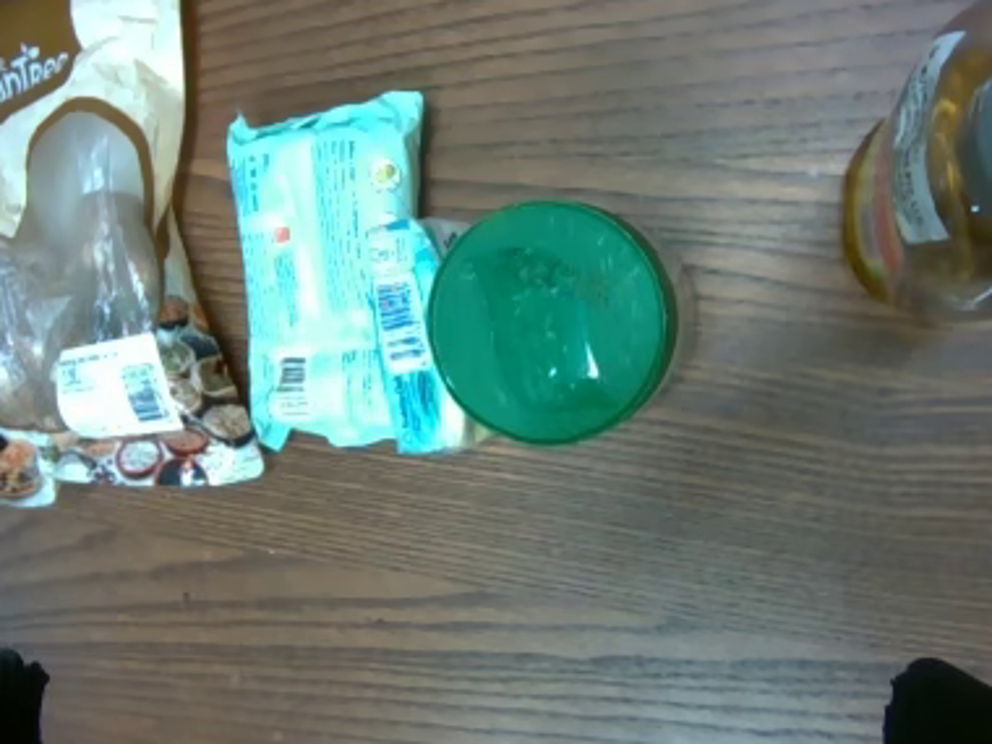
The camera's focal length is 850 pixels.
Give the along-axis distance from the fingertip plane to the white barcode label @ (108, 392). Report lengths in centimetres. ~22.7 cm
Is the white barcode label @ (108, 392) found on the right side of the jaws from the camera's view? No
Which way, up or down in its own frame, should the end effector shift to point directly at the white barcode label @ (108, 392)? Down
